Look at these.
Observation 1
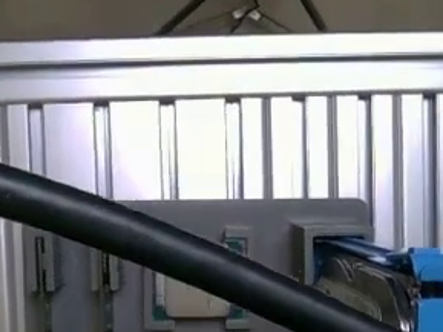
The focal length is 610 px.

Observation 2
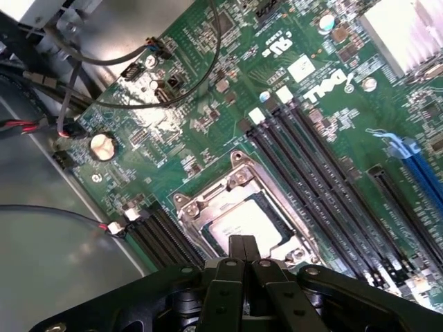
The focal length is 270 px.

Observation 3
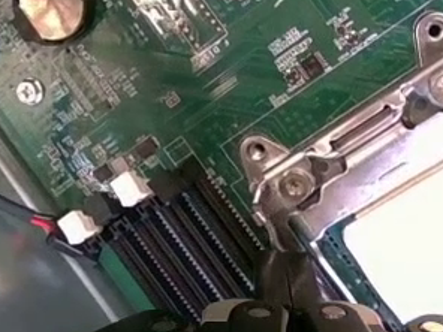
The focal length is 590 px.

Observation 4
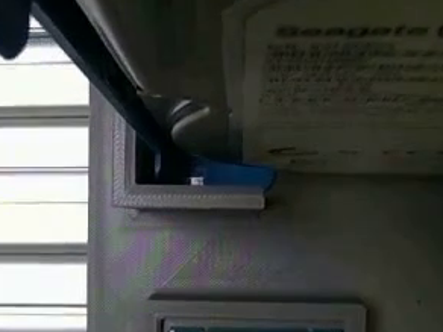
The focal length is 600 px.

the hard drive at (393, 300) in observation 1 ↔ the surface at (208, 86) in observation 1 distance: 0.187 metres
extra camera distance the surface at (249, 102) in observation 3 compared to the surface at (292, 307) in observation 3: 0.038 metres
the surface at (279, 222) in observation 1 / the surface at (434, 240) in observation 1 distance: 0.099 metres
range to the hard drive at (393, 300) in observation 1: 0.225 metres
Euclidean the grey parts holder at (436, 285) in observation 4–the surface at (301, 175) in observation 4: 0.047 metres
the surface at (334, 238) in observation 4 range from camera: 0.160 metres
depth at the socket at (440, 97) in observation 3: 0.140 metres
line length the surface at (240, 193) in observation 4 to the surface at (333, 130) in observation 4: 0.032 metres
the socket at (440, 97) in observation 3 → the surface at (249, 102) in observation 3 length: 0.049 metres
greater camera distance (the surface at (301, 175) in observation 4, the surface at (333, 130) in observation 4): the surface at (301, 175) in observation 4
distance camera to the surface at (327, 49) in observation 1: 0.371 metres
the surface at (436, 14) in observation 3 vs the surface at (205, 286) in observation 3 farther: the surface at (205, 286) in observation 3
